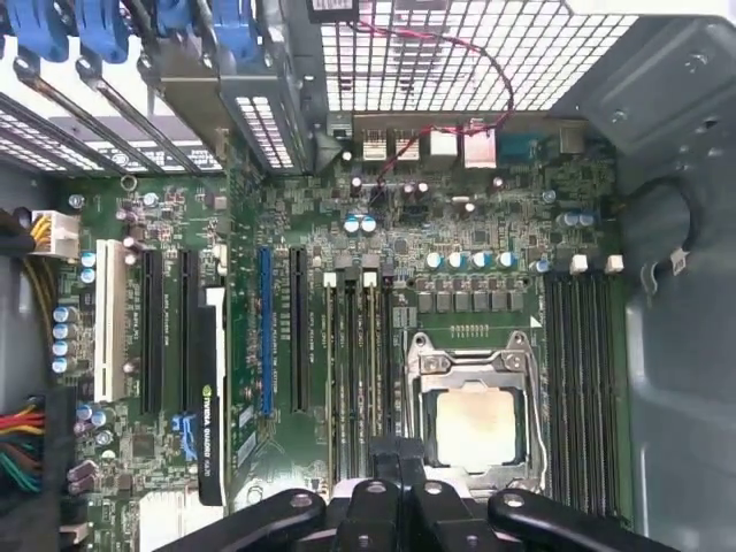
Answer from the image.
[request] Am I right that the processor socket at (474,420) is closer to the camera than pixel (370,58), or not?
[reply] no
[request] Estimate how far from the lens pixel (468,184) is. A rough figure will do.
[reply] 26 centimeters
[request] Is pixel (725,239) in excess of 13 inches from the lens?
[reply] no
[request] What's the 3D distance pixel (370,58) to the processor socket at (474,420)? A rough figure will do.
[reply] 19 centimeters
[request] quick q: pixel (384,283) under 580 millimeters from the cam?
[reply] yes
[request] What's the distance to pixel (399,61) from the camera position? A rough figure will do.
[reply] 18 centimeters
